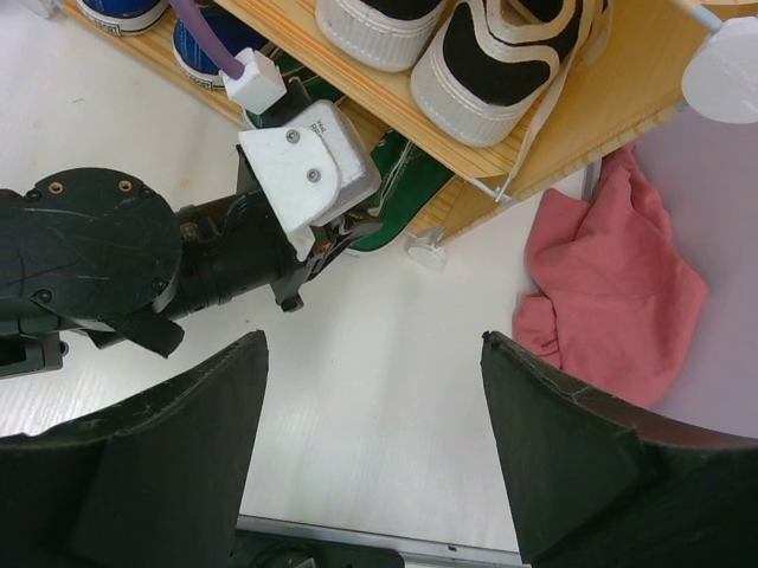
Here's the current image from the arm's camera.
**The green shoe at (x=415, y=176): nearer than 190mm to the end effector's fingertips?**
No

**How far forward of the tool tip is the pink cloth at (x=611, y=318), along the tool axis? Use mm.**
About 173mm

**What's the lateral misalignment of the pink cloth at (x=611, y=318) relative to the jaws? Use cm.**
Right: 22.8cm

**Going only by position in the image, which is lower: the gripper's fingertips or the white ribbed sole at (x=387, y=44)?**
The gripper's fingertips

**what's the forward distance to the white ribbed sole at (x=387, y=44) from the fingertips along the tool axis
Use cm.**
About 20.6cm

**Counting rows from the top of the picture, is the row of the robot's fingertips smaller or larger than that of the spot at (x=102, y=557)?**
Smaller

